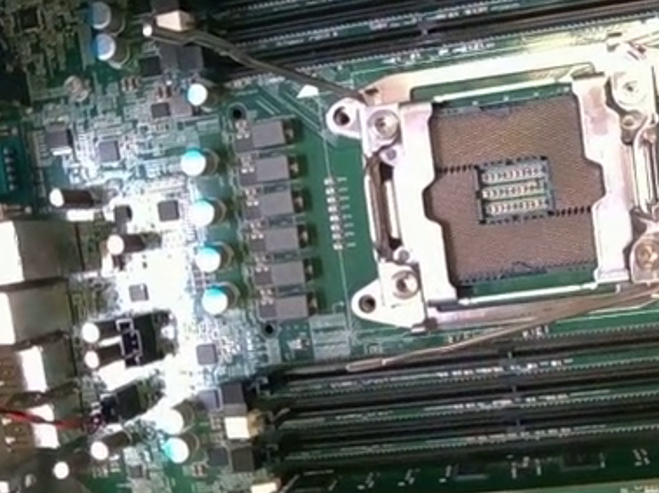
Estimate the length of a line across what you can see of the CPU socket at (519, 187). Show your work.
Physical span ≈ 7.4 cm
Endpoints: (501, 57), (536, 311)
Apparent span = √((536 - 501)² + (311 - 57)²) = 256 px
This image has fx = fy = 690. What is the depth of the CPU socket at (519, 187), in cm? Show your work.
Distance from the camera = focal length · physical span / apparent span = 690 · 7.4 / 256 = 19.9 cm
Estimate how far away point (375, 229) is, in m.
0.20
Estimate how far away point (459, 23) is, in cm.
19.5
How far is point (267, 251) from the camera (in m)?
0.21
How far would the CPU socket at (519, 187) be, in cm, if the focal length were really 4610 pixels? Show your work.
Distance from the camera = focal length · physical span / apparent span = 4610 · 7.4 / 256 = 133.3 cm
